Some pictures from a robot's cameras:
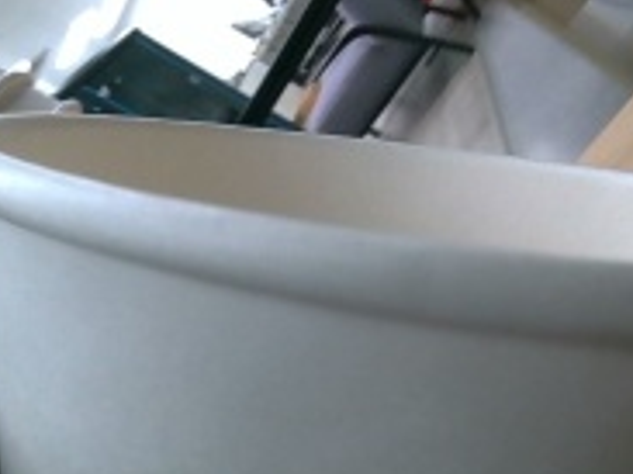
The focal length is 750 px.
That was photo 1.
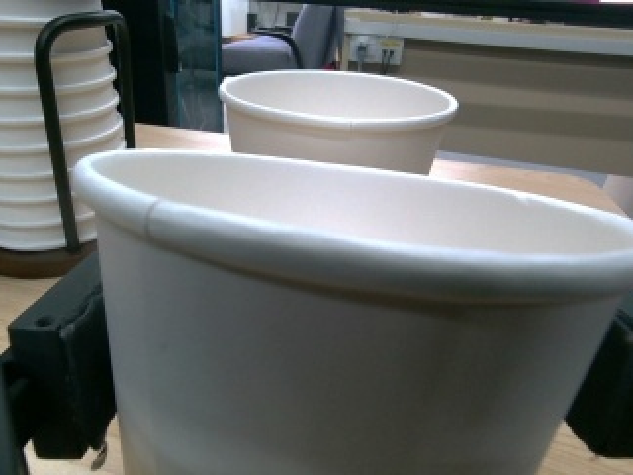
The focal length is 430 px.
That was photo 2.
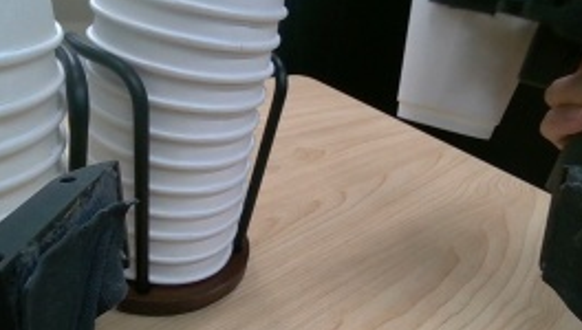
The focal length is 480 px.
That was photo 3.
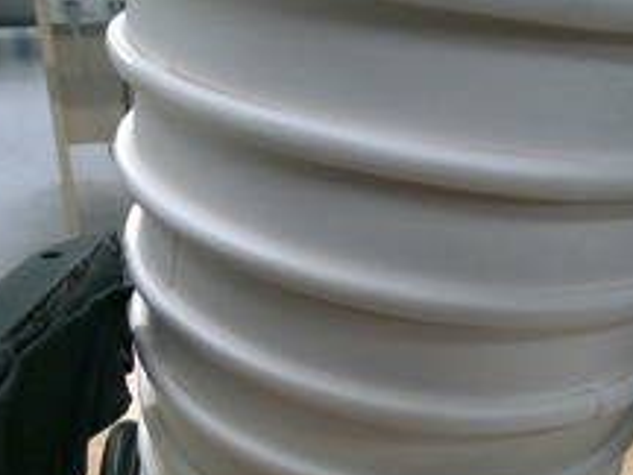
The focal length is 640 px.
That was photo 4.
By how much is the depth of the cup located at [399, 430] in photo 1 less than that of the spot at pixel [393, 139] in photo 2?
0.3 ft
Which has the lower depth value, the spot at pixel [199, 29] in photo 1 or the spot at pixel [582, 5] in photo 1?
the spot at pixel [582, 5] in photo 1
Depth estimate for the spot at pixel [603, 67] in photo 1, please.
5.3 ft
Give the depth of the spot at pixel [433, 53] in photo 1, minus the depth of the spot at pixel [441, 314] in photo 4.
12.5 ft
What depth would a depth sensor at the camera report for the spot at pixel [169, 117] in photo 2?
5.0 ft
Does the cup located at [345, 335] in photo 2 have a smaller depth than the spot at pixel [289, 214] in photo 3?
yes
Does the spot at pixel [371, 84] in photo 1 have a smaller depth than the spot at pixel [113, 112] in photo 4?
no
